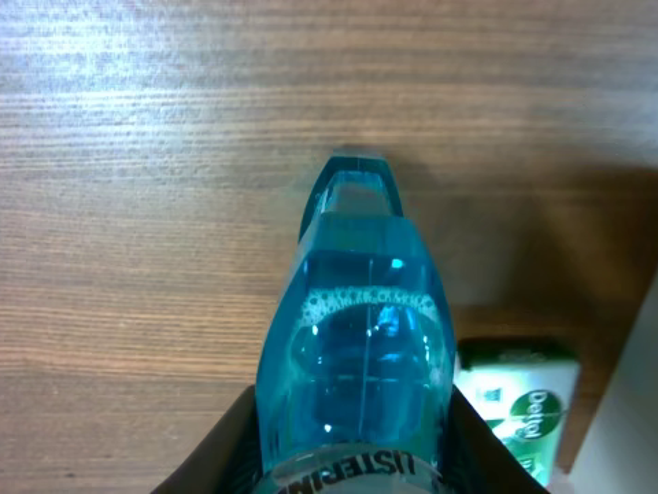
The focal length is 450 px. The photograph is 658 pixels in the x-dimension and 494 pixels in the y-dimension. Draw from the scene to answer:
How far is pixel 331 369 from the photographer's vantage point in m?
0.070

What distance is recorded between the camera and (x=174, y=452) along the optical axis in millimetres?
251

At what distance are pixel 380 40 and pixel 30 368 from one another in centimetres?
23.2

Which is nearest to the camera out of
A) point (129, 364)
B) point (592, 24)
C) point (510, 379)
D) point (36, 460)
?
point (592, 24)

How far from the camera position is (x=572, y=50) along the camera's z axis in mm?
175

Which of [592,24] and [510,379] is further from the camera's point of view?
[510,379]

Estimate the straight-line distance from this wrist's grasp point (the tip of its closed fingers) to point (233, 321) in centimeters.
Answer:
13.7

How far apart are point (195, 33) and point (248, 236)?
86mm

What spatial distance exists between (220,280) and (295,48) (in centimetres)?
10.9

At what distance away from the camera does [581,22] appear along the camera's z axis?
0.171 meters

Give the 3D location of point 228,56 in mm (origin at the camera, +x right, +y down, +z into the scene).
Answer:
(-40, -76, 181)

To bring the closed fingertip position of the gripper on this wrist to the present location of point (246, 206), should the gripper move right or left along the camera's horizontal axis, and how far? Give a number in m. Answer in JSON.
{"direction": "left", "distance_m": 0.042}

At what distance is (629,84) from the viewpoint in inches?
7.01

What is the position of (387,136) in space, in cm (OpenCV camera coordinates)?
(2.5, -4.7, 18.9)

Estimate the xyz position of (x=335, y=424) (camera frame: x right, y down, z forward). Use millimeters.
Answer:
(1, 27, 68)

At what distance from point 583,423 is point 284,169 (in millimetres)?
212

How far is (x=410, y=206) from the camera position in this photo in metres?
0.199

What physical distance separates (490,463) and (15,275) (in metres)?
0.232

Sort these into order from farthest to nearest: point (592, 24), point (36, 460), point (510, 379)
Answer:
point (36, 460) → point (510, 379) → point (592, 24)

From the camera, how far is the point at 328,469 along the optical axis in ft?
0.210

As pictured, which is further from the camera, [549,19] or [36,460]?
[36,460]

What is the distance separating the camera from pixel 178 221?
0.674 ft

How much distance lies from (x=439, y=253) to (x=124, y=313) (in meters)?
0.155

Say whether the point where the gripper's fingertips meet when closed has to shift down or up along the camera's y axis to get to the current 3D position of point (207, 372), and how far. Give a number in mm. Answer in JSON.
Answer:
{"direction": "down", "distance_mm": 31}

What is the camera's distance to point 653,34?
0.172 metres

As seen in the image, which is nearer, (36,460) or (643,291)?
(643,291)

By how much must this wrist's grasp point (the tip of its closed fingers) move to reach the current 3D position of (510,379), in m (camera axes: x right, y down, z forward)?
(0.078, 0.026, 0.101)
